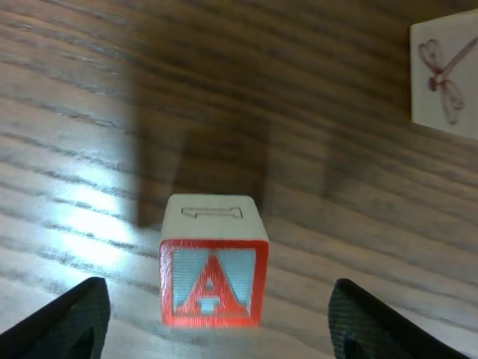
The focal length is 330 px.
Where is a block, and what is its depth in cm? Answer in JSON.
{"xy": [215, 242], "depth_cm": 8.6}
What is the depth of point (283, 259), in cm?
12.5
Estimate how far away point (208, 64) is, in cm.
10.0
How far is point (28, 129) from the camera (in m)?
0.103
